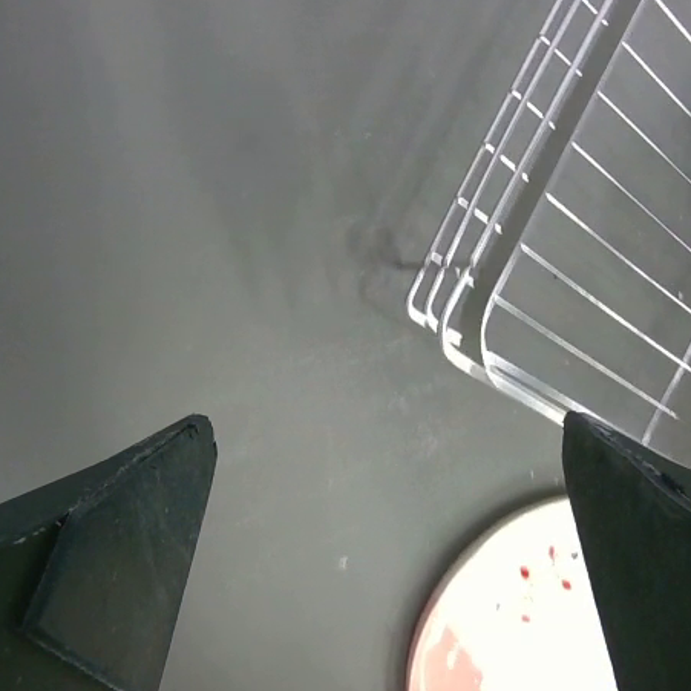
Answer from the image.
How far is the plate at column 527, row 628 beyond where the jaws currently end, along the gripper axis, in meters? Looking down the gripper's axis, the fingertips are behind the plate at column 527, row 628 by 0.033 m.
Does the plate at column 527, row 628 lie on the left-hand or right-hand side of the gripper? In the photo, the plate at column 527, row 628 is found to the right of the gripper.
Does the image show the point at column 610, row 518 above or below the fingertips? The point at column 610, row 518 appears below the fingertips in the image.
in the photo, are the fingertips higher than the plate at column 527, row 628 Yes.
